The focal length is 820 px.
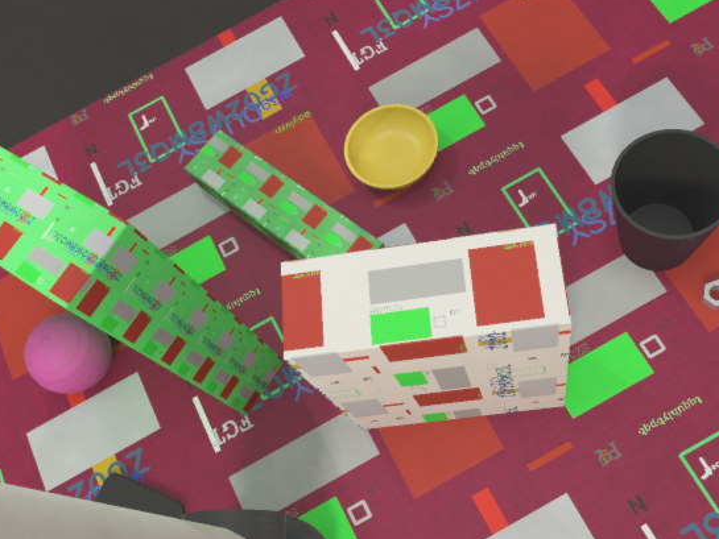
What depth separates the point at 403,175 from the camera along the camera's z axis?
0.725 meters

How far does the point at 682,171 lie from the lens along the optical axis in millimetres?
621

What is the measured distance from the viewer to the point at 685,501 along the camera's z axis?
1.904 ft

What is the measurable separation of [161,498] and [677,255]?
1.453ft

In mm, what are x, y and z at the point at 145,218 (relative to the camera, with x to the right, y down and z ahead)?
(-194, -47, 769)

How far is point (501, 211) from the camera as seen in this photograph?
0.697m

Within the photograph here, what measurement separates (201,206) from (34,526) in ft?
1.611

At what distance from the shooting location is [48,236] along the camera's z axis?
448 mm

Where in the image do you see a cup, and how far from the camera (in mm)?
(670, 195), 651 mm

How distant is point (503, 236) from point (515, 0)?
0.395 m

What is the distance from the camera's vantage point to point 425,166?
70.1 cm

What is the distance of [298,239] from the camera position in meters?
0.687

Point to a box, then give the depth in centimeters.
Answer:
(432,327), 44.9 centimeters

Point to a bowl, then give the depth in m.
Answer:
(391,146), 0.738 m

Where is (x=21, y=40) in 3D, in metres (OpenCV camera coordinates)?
(-0.788, -0.537, 2.011)

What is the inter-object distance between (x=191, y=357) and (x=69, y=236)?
143 millimetres

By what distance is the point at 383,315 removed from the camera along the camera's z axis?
45.8cm
